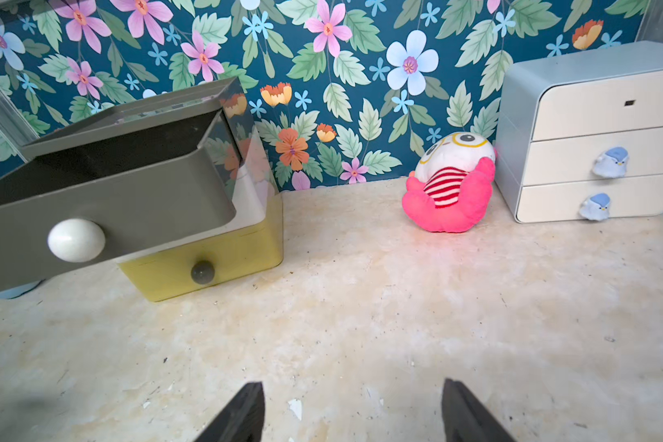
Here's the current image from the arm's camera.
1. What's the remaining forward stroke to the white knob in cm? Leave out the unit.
10.7
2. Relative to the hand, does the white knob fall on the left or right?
left
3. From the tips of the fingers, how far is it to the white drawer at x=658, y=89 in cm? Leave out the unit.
40.4
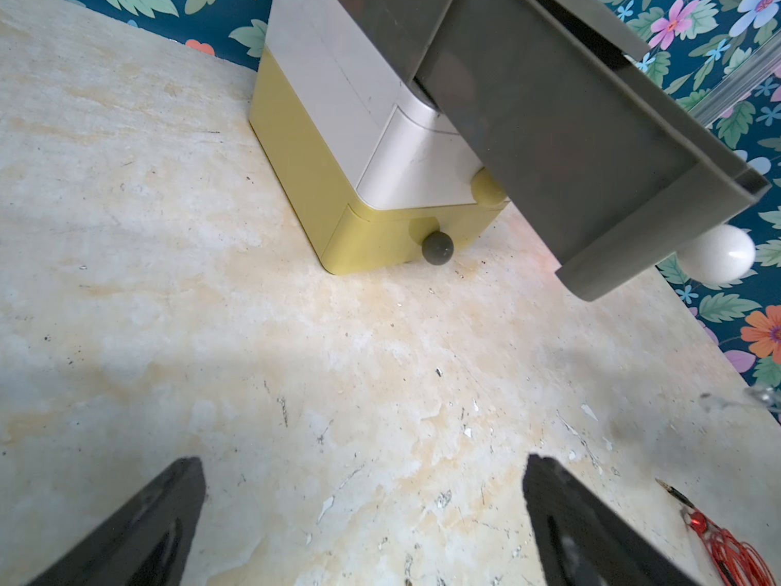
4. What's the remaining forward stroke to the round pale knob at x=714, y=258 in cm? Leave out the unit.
9.5
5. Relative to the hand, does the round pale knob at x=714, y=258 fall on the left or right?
right
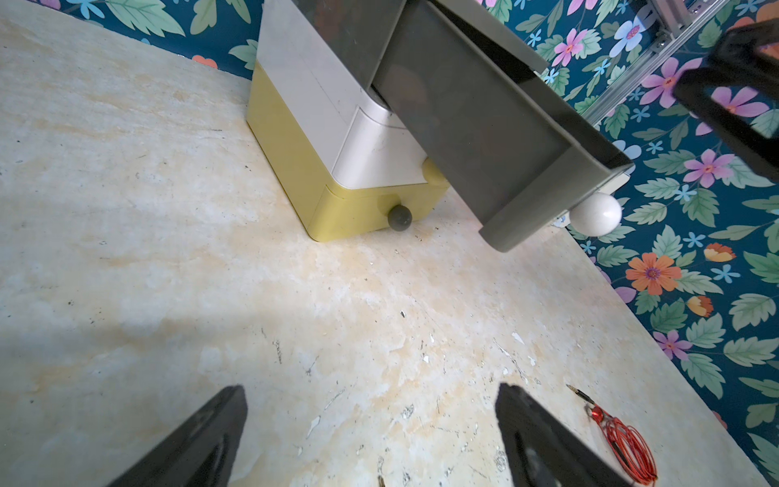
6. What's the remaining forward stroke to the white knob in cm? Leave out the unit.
11.0
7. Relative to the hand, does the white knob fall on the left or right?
right
